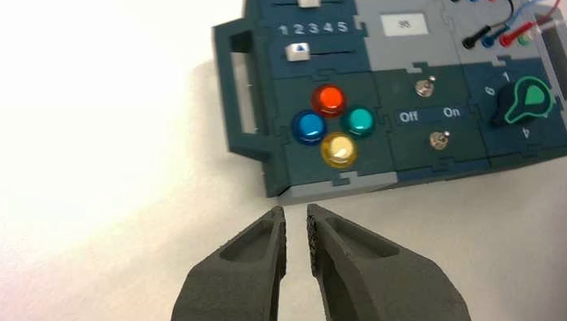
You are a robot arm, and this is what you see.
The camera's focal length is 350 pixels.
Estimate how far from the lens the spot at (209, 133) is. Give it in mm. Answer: 383 millimeters
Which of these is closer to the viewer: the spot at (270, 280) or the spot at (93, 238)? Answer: the spot at (270, 280)
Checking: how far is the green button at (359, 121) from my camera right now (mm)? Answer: 318 millimeters
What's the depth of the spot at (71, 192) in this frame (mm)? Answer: 344 millimeters
